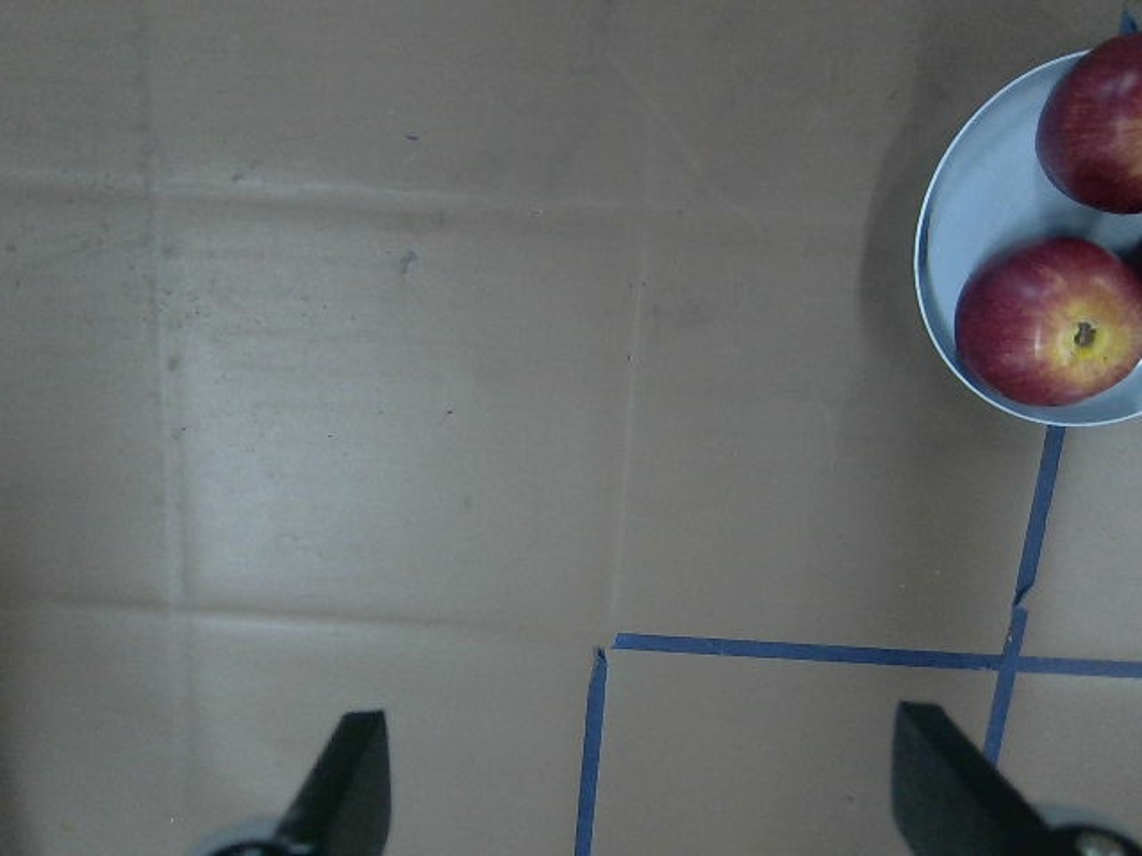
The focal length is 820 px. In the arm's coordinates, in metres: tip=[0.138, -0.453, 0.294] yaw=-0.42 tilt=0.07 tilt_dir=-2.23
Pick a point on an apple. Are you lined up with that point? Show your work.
Apple: pixel (1048, 316)
Where the gripper would land: (607, 447)
Offset right in the image: about 0.194 m
Offset up in the image: about 0.070 m
Image right, in the arm's axes = (cos(yaw), sin(yaw)) = (cos(-0.42), sin(-0.42)) = (0.913, -0.408)
Image up, in the arm's axes = (-sin(yaw), cos(yaw)) = (0.408, 0.913)
Move = offset right * image right + offset up * image up = 0.194 * (0.913, -0.408) + 0.070 * (0.408, 0.913) = (0.206, -0.015) m
Goal = tip + move = (0.138, -0.453) + (0.206, -0.015) = (0.344, -0.468) m
Length of the move = sqrt(0.206^2 + (-0.015)^2) = 0.207 m
Lined up (within 0.02 m)? 0.207 >= 0.02, so no
